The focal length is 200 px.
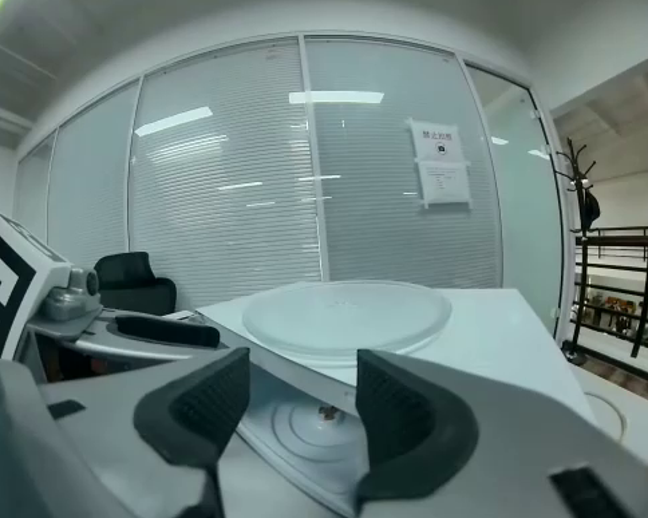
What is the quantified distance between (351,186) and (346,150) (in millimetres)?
185

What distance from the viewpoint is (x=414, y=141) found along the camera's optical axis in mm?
933

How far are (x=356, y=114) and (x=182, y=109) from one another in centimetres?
93.4

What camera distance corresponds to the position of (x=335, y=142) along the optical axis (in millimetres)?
903

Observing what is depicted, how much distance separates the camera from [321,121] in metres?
0.887

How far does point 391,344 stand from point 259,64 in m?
1.368

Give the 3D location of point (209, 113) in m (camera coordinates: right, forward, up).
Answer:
(-0.576, 0.806, 0.753)

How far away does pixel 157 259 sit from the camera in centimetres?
82.8

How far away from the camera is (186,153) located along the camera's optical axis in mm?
810

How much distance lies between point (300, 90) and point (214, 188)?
0.673m

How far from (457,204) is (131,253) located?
1.655 metres

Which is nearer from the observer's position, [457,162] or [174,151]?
[174,151]

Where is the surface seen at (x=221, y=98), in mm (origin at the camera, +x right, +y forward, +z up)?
(-519, 806, 841)

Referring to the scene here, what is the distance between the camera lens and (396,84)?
907 mm

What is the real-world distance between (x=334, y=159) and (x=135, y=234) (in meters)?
1.092

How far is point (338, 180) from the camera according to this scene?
0.919 m

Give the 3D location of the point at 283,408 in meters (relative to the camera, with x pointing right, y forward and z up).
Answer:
(-0.073, 0.335, -0.288)

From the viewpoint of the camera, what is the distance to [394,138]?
927mm

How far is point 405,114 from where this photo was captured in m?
0.922

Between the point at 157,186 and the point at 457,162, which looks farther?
the point at 457,162
